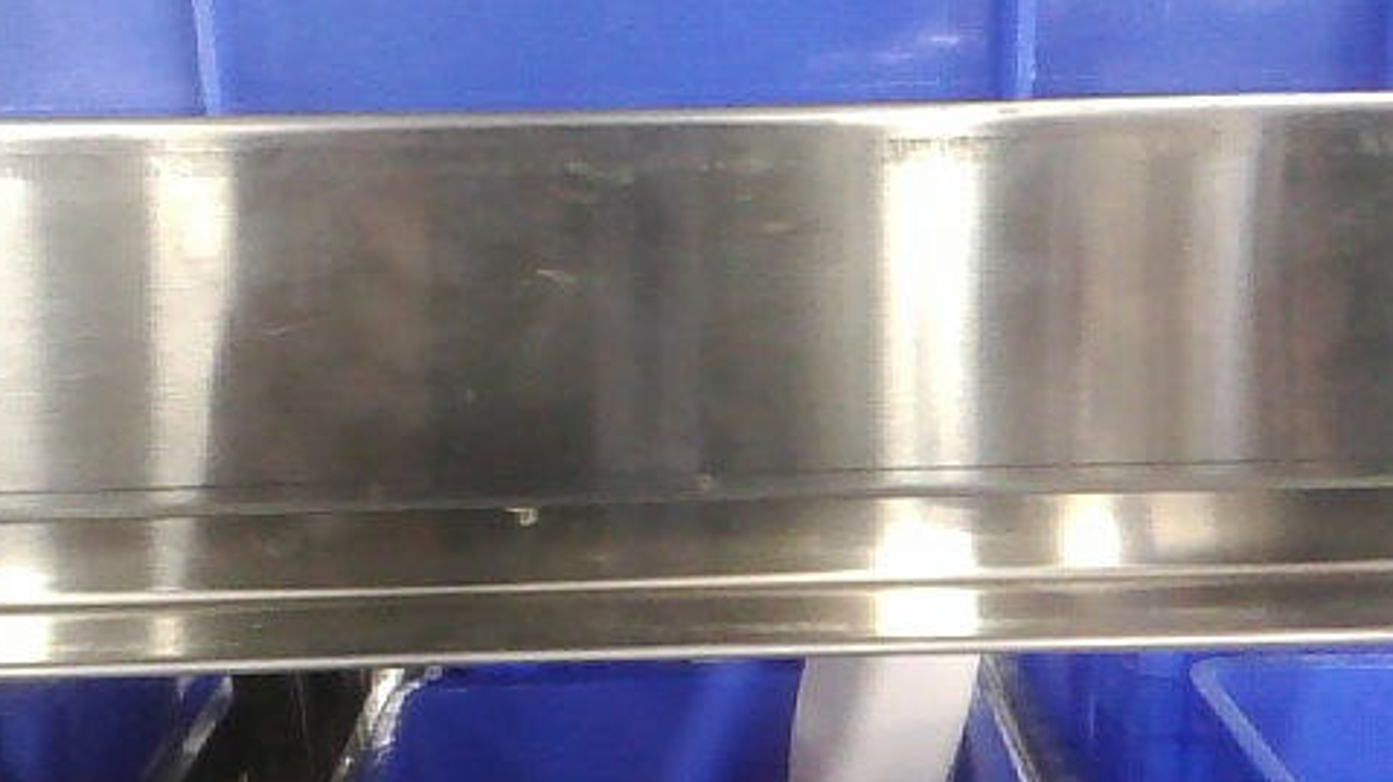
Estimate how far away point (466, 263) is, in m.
0.242
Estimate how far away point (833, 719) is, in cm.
84.7
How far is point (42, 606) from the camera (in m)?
0.287
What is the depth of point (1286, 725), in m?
0.896
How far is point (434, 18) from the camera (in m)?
0.246
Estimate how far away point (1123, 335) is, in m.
0.248
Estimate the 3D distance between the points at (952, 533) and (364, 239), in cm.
12.8
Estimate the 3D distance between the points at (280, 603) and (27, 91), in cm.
10.7
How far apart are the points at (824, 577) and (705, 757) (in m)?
0.606
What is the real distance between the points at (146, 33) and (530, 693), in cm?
66.2
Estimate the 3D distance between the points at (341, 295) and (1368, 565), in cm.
21.0
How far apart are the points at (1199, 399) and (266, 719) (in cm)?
110.8
